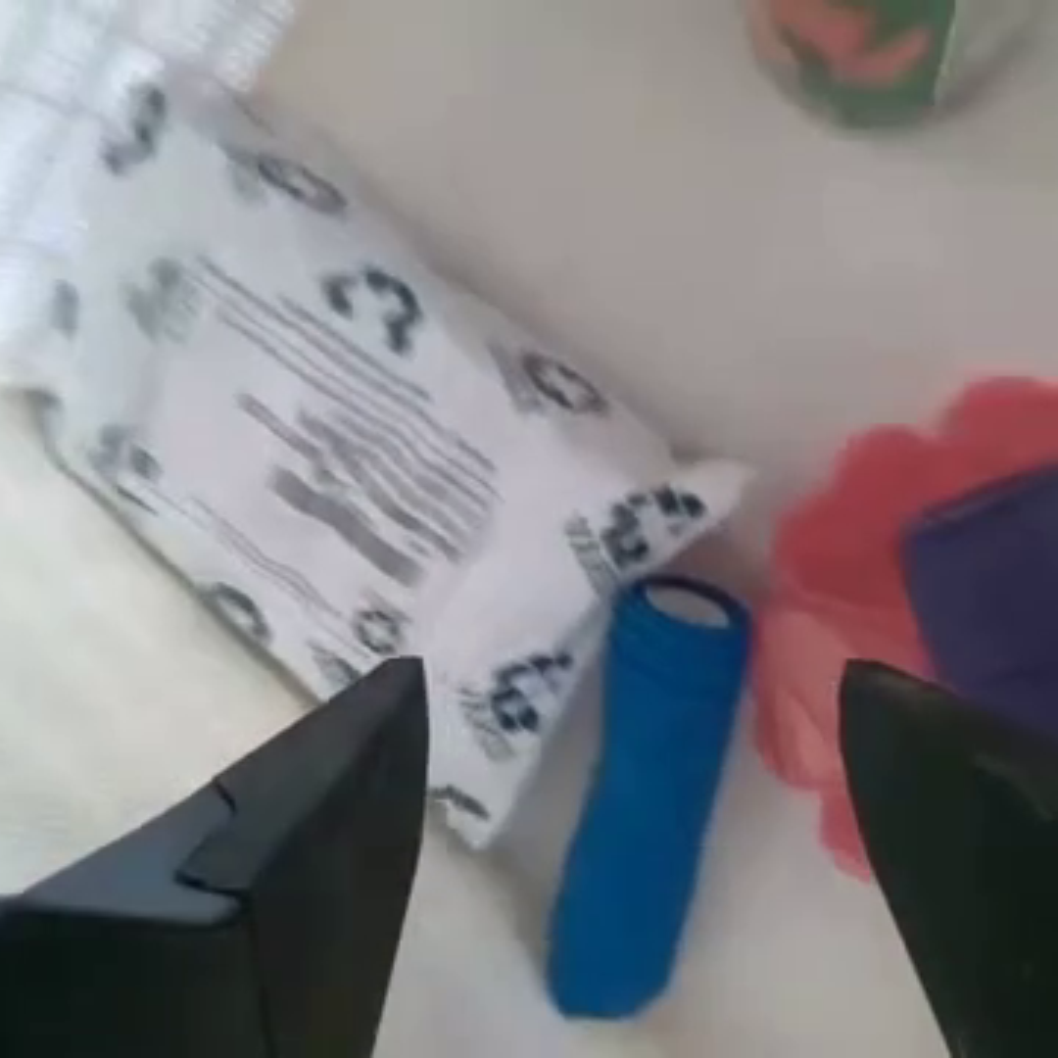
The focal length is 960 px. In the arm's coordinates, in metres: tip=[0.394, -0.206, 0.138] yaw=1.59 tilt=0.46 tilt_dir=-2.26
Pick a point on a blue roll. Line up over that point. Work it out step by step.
Blue roll: pixel (674, 656)
Going straight down, the gripper lands at: (782, 581)
Offset right in the image ≈ -0.021 m
Offset up in the image ≈ -0.016 m
Image right, in the arm's axes = (cos(yaw), sin(yaw)) = (cos(1.59), sin(1.59)) = (-0.019, 1.000)
Image up, in the arm's axes = (-sin(yaw), cos(yaw)) = (-1.000, -0.019)
Move = offset right * image right + offset up * image up = -0.021 * (-0.019, 1.000) + (-0.016) * (-1.000, -0.019) = (0.016, -0.021) m
Target = tip + move = (0.394, -0.206) + (0.016, -0.021) = (0.410, -0.227) m
Distance to move = sqrt(0.016^2 + (-0.021)^2) = 0.026 m
Lined up before moving (within 0.02 m)? 0.026 >= 0.02, so no
